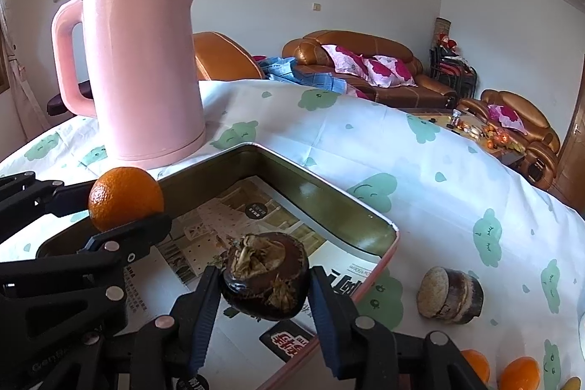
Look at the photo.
Prompt: If I'm facing the camera, should I look to my right or left of the dark brown round fruit near [267, 280] to find the tall pink kettle?
A) left B) right
Response: B)

Prompt: After mirroring the image left-to-right, would the dark brown round fruit near [267, 280] sit to the left or right of the tall pink kettle?
A) right B) left
Response: B)

